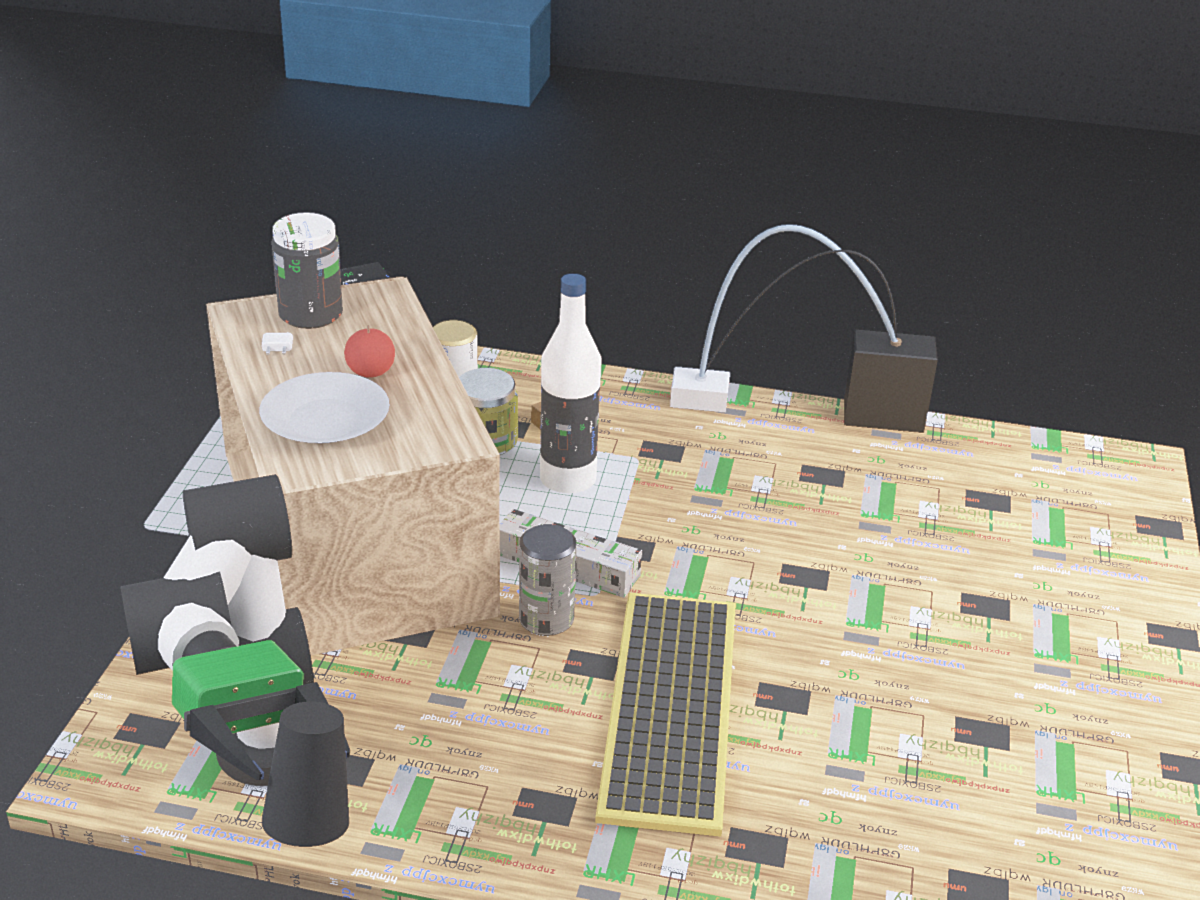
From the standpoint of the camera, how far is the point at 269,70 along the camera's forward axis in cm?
504.4

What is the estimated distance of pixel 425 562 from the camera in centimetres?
178.5

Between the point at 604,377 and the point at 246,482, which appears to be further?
the point at 604,377

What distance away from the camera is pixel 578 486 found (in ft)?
6.807

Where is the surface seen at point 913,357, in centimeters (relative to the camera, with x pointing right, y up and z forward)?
(43.2, 12.7, 215.7)

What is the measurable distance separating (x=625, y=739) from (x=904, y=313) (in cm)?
240.6

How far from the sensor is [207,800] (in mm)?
1621

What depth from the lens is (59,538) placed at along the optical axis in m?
3.048

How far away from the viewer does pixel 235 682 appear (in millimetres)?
1384

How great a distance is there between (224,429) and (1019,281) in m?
2.548

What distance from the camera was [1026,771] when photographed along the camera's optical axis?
5.558 feet

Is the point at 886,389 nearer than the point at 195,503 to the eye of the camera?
No

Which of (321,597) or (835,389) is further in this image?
(835,389)

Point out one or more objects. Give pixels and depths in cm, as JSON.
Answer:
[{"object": "cup", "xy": [308, 777], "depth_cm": 128.4}, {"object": "keyboard", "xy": [669, 717], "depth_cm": 172.3}]

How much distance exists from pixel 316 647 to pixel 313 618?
44 millimetres

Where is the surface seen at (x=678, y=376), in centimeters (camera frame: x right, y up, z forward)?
(11.3, 10.6, 225.8)

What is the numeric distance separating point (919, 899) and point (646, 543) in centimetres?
61.2

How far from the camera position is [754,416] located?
2246mm
